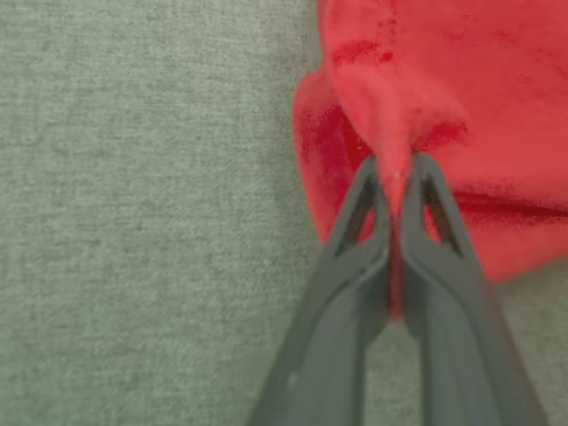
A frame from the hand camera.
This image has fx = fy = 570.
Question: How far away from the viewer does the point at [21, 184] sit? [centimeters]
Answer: 13.7cm

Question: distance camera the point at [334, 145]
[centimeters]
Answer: 13.8cm

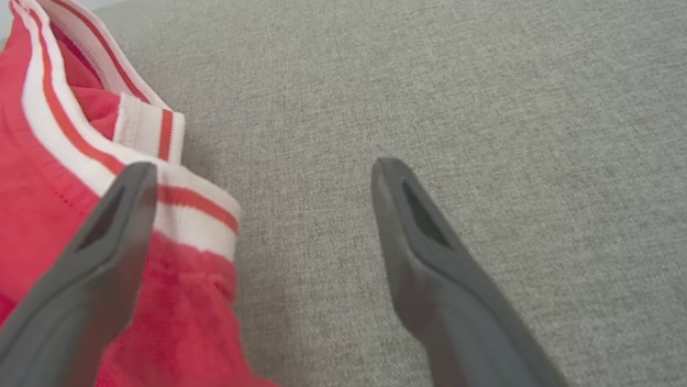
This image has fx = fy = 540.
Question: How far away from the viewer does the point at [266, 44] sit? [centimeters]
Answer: 25.3cm

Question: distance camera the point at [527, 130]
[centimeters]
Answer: 18.1cm

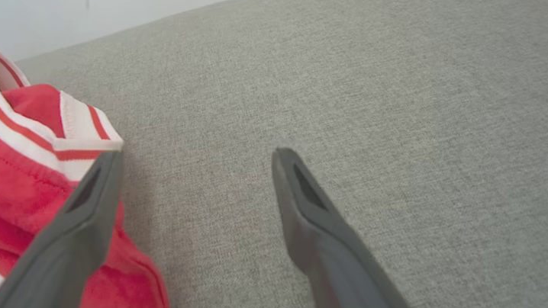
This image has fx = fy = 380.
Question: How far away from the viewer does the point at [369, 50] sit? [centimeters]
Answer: 25.2cm

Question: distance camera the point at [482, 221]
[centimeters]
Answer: 15.8cm

